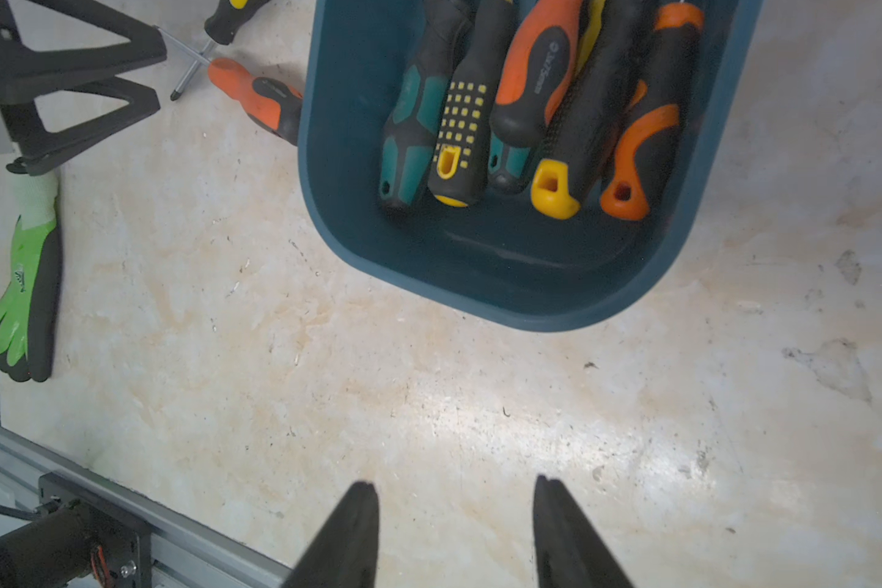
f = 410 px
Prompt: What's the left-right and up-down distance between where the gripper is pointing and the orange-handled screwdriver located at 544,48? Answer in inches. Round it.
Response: right 1 inch and up 3 inches

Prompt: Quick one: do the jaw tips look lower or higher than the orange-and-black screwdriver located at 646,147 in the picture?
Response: lower

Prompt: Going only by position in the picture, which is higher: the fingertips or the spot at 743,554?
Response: the fingertips

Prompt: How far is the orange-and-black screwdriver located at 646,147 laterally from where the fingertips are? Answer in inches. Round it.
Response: right 3 inches

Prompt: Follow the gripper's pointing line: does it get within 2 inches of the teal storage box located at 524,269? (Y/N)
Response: Y

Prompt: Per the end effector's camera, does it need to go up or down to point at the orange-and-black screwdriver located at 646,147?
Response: up

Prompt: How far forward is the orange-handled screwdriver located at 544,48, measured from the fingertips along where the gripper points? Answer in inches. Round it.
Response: 4 inches

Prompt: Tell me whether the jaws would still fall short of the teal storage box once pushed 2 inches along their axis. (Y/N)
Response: Y

